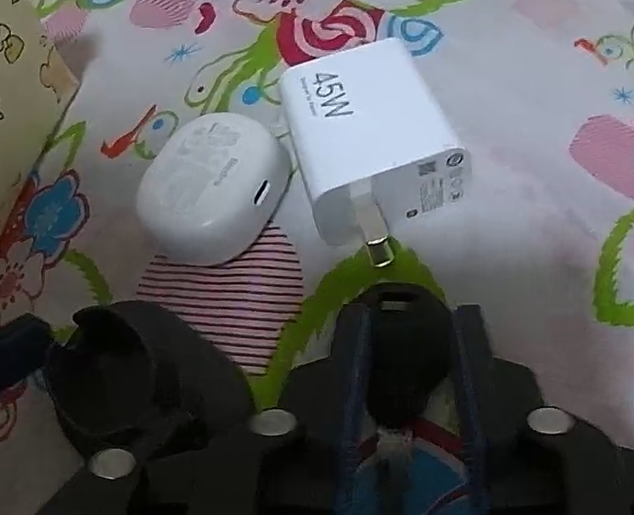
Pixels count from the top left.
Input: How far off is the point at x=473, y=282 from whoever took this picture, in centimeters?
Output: 14.1 cm.
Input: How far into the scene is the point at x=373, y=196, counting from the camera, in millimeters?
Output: 142 mm.
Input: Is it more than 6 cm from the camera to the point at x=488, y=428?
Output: Yes.
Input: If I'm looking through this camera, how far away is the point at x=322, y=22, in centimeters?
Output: 21.7 cm.
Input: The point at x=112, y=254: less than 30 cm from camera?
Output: Yes.
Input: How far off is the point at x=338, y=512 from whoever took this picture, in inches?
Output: 2.8 in.
